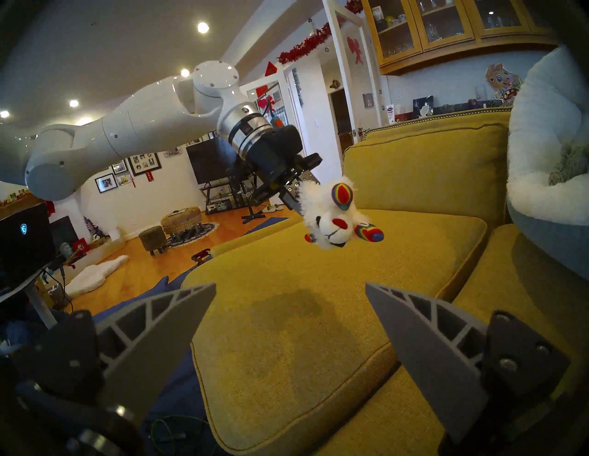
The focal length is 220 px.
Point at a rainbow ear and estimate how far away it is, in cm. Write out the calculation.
Position in the image: (342, 195)
Edges: (342, 183), (342, 210)
Apparent span = 210 - 183 = 27 px
Actual span: about 2.9 cm
Depth = focal length * actual span / apparent span = 220 * 2.9 / 27 = 23.6 cm
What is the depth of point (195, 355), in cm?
36.5
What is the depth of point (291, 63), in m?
3.051
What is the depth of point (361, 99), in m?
1.905
